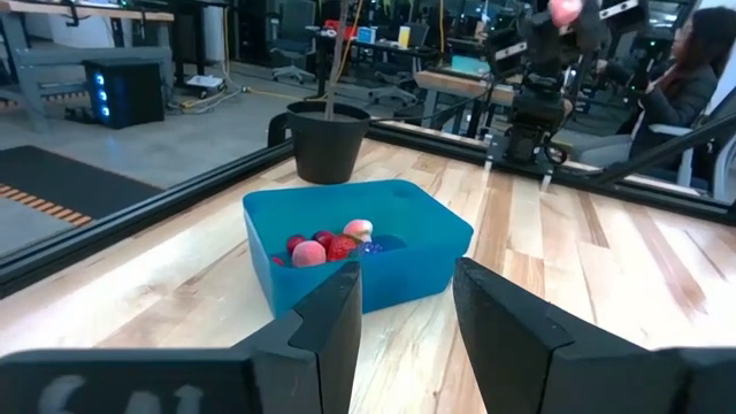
Prompt: Do I correct left or right to get aligned with the black pot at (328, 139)? Return JSON.
Response: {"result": "left"}

Prompt: How deep is the pink ball at (311, 254) relative to the fingertips, in the gripper's pointing direction? Measure in m. Return JSON.
Response: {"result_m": 0.209}

Prompt: Say whether the strawberry at (343, 245) is less than 0.59 m from the pincer tips. Return JSON.
Response: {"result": true}

